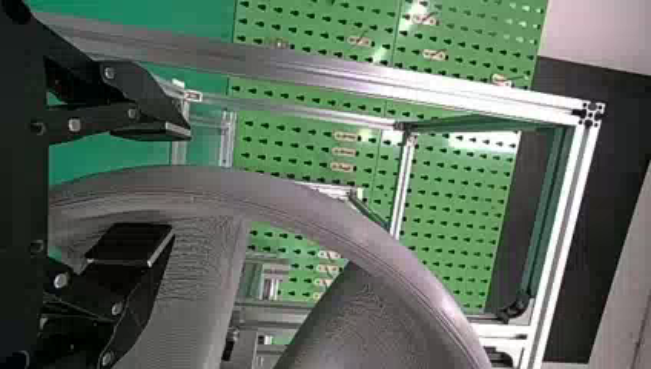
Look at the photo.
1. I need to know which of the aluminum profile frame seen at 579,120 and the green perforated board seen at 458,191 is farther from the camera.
the green perforated board
